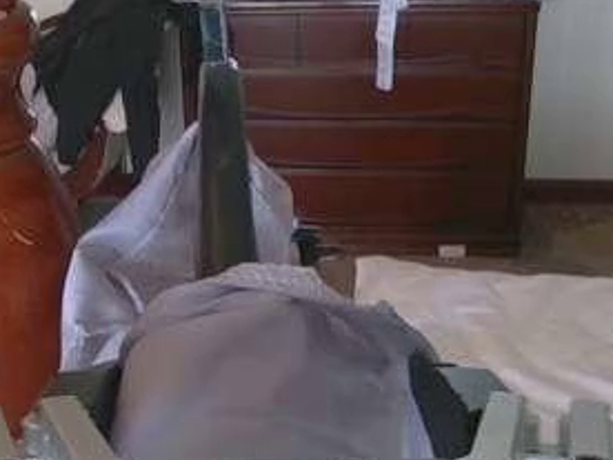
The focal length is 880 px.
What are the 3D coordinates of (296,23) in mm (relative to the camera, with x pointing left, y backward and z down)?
(37, -2892, -688)

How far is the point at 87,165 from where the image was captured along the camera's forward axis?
2.82m

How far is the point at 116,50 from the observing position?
8.547 ft

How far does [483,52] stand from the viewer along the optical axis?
114.57 inches

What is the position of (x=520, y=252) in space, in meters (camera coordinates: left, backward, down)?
(-0.750, -3.192, 0.075)

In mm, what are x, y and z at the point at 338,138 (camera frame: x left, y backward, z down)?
(-105, -3047, -317)

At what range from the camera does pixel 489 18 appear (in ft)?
9.39

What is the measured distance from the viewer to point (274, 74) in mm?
2968

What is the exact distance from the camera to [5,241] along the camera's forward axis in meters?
0.33

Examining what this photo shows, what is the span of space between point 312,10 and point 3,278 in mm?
2651

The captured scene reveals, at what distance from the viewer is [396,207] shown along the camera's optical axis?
314.5 centimetres

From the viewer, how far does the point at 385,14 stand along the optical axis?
2.81 meters

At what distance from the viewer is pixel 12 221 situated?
0.33 meters
